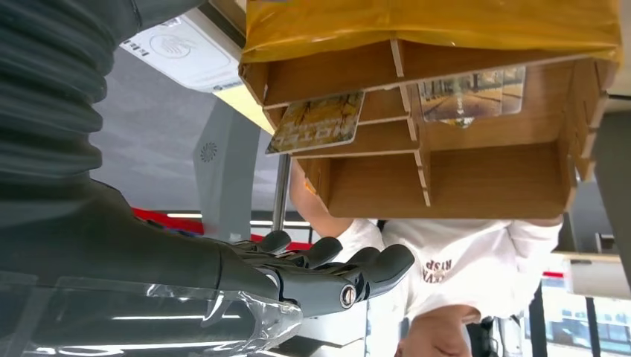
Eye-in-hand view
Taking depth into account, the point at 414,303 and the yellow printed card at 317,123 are 78.4cm apart.
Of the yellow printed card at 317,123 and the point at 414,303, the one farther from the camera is the point at 414,303.
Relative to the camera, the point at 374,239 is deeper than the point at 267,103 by 61.1cm.
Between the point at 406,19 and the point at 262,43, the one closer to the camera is the point at 406,19.
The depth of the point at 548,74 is 20.1cm.
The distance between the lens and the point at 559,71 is 19.9cm.
